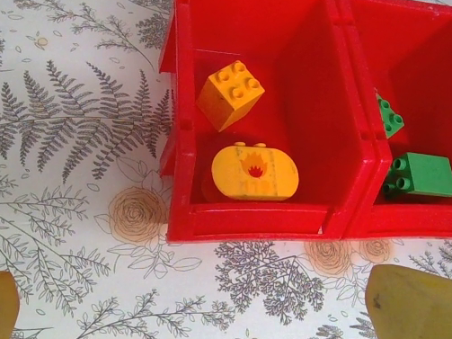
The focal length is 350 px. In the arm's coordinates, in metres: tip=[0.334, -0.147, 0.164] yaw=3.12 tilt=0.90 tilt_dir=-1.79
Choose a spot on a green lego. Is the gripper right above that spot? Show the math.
Green lego: at (416, 174)
Going straight down, the gripper lands at: (136, 304)
Offset right in the image ≈ 0.205 m
Offset up in the image ≈ 0.089 m
Image right, in the arm's axes = (cos(yaw), sin(yaw)) = (cos(3.12), sin(3.12)) = (-1.000, 0.022)
Image up, in the arm's axes = (-sin(yaw), cos(yaw)) = (-0.022, -1.000)
Move = offset right * image right + offset up * image up = 0.205 * (-1.000, 0.022) + 0.089 * (-0.022, -1.000) = (-0.207, -0.084) m
Goal = tip + move = (0.334, -0.147) + (-0.207, -0.084) = (0.127, -0.231) m
Length of the move = sqrt((-0.207)^2 + (-0.084)^2) = 0.223 m
Lined up (within 0.02 m)? 0.223 >= 0.02, so no
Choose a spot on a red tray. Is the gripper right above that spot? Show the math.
Red tray: at (322, 47)
Going straight down, the gripper lands at: (136, 304)
Offset right in the image ≈ 0.118 m
Offset up in the image ≈ 0.170 m
Image right, in the arm's axes = (cos(yaw), sin(yaw)) = (cos(3.12), sin(3.12)) = (-1.000, 0.022)
Image up, in the arm's axes = (-sin(yaw), cos(yaw)) = (-0.022, -1.000)
Move = offset right * image right + offset up * image up = 0.118 * (-1.000, 0.022) + 0.170 * (-0.022, -1.000) = (-0.122, -0.167) m
Goal = tip + move = (0.334, -0.147) + (-0.122, -0.167) = (0.212, -0.314) m
Length of the move = sqrt((-0.122)^2 + (-0.167)^2) = 0.207 m
Lined up (within 0.02 m)? 0.207 >= 0.02, so no
